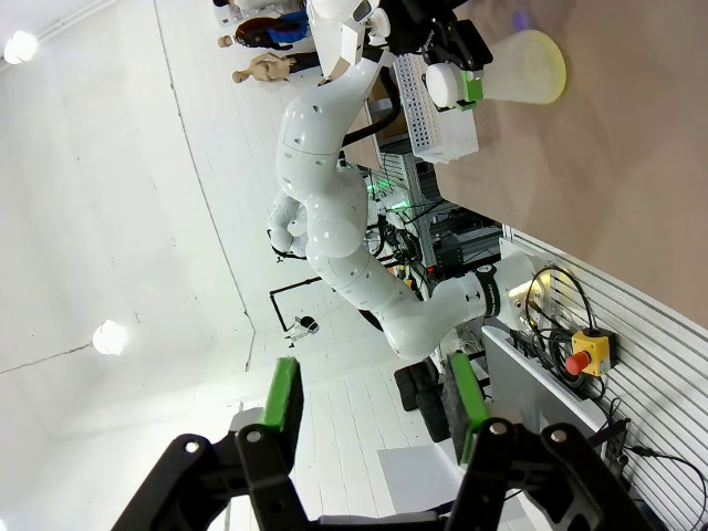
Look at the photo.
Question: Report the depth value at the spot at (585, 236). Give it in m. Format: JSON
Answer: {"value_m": 0.49}

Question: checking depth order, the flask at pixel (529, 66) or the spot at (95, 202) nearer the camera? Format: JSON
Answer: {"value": "flask at pixel (529, 66)"}

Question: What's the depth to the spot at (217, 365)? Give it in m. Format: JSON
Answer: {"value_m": 4.79}

